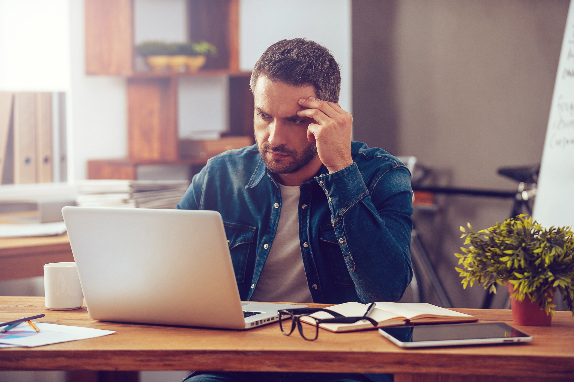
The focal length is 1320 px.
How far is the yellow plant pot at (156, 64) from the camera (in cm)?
430.0
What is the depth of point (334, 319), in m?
2.505
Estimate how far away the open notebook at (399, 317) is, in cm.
254.4
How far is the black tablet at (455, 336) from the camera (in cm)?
245.0
